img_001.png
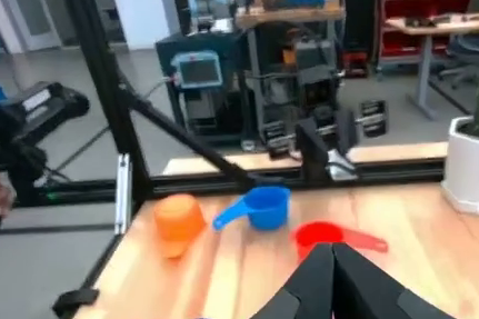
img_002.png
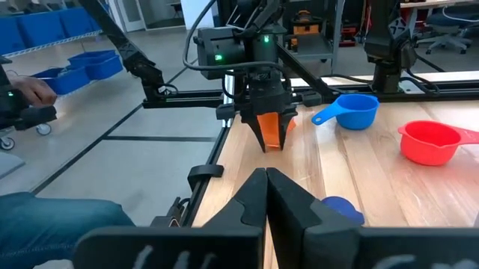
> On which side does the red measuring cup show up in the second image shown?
right
